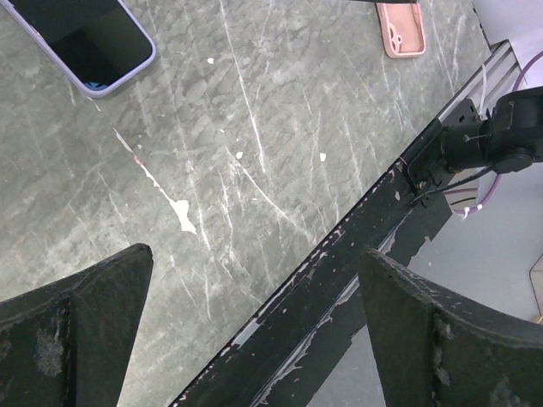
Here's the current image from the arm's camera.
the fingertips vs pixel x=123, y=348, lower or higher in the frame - higher
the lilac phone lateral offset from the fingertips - 0.14 m left
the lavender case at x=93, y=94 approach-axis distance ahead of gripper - 0.18 m
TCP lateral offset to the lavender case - 0.14 m left
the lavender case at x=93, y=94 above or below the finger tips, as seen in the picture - above
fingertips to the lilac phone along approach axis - 0.21 m
